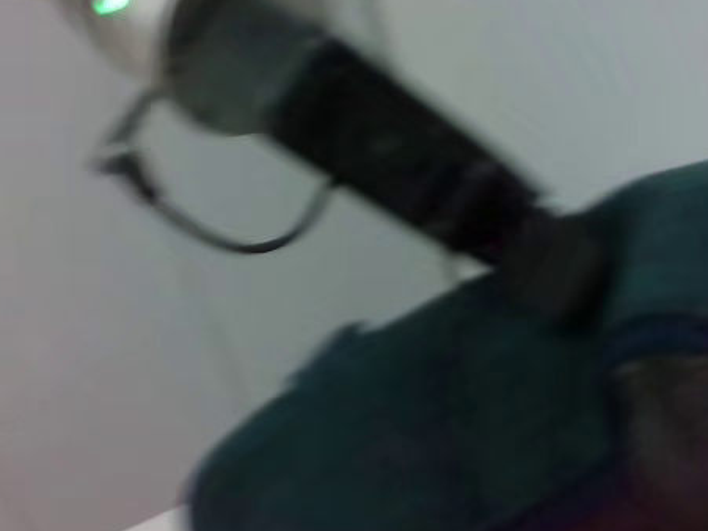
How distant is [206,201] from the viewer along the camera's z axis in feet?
4.84

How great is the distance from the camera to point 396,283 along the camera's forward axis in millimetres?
1543

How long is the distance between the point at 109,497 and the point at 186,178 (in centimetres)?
52.7

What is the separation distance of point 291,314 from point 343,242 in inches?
5.65

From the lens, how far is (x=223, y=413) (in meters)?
1.55

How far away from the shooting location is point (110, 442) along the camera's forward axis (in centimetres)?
153.3

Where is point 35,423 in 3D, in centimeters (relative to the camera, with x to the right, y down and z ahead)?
(-48.9, 24.4, 150.8)

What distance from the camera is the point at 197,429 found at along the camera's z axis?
1.55 m

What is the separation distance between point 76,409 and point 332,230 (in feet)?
1.59

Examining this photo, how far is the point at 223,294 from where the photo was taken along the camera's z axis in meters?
1.51

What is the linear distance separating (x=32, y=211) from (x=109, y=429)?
1.180ft

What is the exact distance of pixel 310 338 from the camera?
1.55 metres

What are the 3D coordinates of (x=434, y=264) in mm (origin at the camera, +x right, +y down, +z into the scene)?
(131, -1, 1544)

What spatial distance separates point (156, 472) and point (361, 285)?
446 millimetres

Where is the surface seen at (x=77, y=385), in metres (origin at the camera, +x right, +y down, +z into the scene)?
(-0.426, 0.186, 1.508)

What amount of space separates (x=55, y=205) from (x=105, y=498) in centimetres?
47.5

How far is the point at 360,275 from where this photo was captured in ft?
5.03

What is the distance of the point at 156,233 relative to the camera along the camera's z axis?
147.7 centimetres
